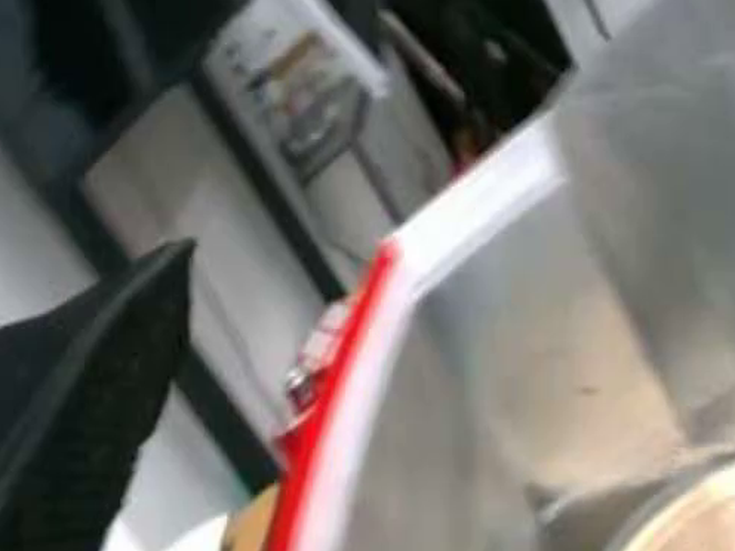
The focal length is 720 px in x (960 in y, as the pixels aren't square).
Give me the depth of the spot at pixel (60, 62). (Unit: centimeters) Return JSON.
Answer: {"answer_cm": 89.8}
Say the depth of the spot at pixel (24, 298). (Unit: centimeters) Return JSON.
Answer: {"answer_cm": 93.2}
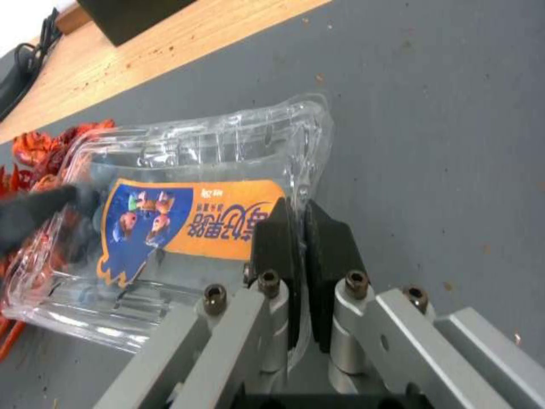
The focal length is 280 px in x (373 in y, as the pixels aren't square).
Give me the depth of the lid at (193, 218). (Unit: centimeters) Return JSON.
Answer: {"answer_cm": 17.1}
Say the depth of the spot at pixel (243, 366). (Unit: centimeters) Return JSON.
Answer: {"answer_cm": 6.8}
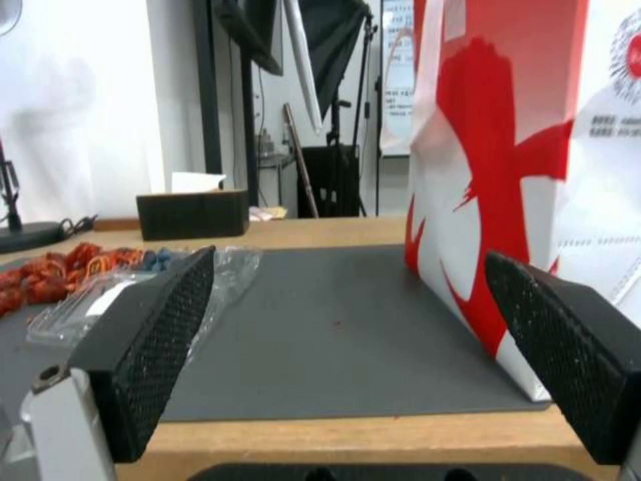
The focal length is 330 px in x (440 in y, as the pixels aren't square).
Give me the depth of the container at (75, 313). (Unit: centimeters) Return JSON.
Answer: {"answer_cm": 37.8}
Say the depth of the takeout bag at (508, 166). (Unit: centimeters) Return JSON.
Answer: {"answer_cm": 25.8}
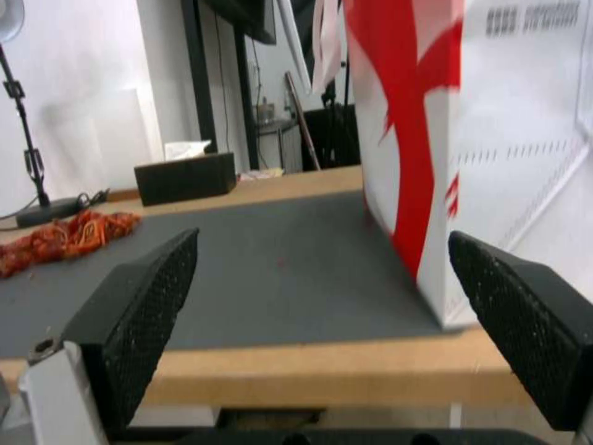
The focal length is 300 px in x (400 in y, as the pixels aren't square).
Give me the depth of the spot at pixel (228, 62). (Unit: centimeters) Return JSON.
Answer: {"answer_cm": 126.8}
Say the depth of the bag at (495, 124). (Unit: centimeters) Return JSON.
Answer: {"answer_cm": 19.2}
